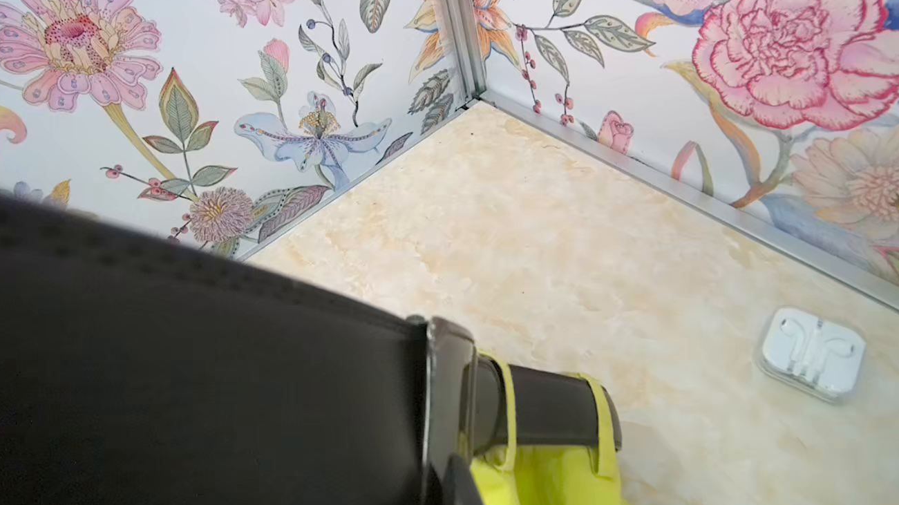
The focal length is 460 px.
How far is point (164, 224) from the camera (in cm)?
64.2
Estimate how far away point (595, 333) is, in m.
0.427
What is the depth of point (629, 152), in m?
0.587
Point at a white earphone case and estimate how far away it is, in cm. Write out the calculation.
Location: (815, 353)
Endpoints: (799, 387), (825, 319)
Size in the image = sqrt((825 - 799)^2 + (387 - 319)^2) = 73 px
Real size: about 5.9 cm
Distance = focal length * real size / size in the image = 460 * 5.9 / 73 = 37.2 cm
